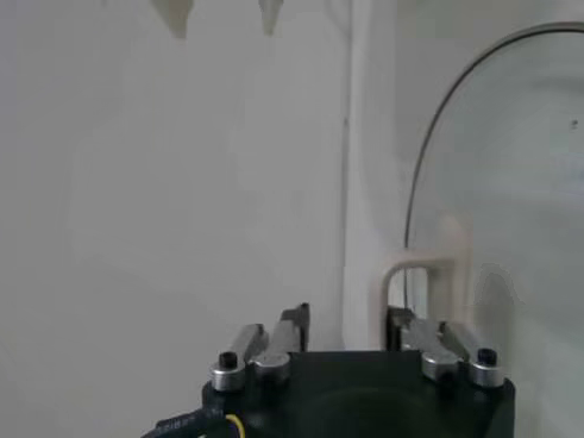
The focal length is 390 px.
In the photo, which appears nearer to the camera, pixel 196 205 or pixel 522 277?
pixel 522 277

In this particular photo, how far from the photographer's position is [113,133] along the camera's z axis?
1.771 feet

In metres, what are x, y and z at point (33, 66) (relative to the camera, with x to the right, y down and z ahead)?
(-0.320, -0.190, 0.514)

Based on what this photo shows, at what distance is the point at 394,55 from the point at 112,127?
37.6 centimetres

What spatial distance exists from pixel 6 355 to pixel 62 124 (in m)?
0.337

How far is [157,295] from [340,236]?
0.939 ft

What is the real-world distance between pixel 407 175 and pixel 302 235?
10.49 inches

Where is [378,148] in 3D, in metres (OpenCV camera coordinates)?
(0.099, -0.080, 0.437)

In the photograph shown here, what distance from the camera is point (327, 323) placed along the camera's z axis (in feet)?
2.072

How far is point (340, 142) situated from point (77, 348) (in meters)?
0.489

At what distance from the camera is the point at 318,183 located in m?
0.584

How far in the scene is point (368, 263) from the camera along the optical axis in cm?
47.7

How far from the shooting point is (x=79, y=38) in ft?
1.683

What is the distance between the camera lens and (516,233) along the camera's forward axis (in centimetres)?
20.4

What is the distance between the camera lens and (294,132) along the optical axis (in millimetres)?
565

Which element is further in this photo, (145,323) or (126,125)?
(145,323)

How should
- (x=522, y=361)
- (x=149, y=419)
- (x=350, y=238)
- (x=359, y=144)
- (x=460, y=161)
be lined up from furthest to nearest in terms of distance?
(x=149, y=419)
(x=350, y=238)
(x=359, y=144)
(x=460, y=161)
(x=522, y=361)

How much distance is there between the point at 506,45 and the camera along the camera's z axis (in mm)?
210

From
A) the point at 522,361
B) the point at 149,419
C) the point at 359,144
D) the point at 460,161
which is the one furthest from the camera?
the point at 149,419

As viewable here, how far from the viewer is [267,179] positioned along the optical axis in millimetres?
574

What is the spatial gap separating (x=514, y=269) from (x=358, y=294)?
1.066 ft

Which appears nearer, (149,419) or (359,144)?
(359,144)

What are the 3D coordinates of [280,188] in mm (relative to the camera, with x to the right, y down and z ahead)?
(-16, -44, 579)
